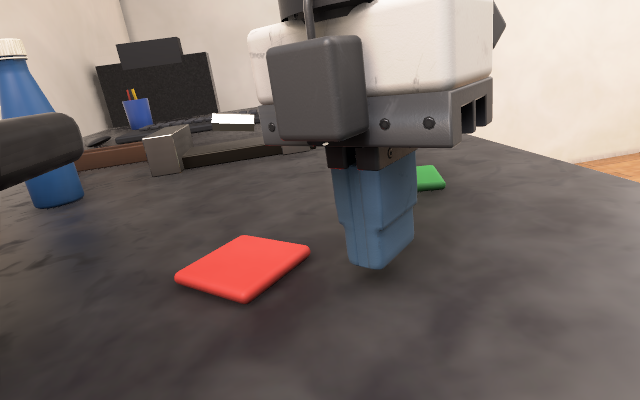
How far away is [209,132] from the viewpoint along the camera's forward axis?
37.23 inches

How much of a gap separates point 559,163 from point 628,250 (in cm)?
17.2

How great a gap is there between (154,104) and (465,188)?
5.206ft

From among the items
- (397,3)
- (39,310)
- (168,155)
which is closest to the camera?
(397,3)

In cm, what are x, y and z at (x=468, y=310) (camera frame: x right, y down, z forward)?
(6.5, 4.8, 17.0)

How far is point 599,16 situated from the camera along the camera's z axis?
2419mm

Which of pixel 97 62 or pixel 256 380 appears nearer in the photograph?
pixel 256 380

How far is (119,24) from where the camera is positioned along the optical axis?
6.563 ft

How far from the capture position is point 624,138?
8.848ft

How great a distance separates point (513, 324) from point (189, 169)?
479 mm

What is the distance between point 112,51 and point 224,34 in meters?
0.598

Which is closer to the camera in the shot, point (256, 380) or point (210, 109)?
point (256, 380)

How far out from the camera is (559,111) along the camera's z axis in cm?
257.3

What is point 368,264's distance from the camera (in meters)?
0.187

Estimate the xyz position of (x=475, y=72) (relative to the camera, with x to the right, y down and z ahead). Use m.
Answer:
(0.059, -0.049, 0.148)

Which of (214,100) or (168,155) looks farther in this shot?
(214,100)

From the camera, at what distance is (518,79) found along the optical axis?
2471 mm

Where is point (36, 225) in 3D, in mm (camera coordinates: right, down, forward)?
(-281, 25, 384)

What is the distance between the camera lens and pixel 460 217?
266 mm

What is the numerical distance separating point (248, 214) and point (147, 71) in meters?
1.508

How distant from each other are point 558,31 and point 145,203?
2810mm

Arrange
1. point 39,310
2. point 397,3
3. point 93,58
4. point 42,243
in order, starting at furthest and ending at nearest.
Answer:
point 93,58, point 42,243, point 39,310, point 397,3

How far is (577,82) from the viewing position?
8.297 ft
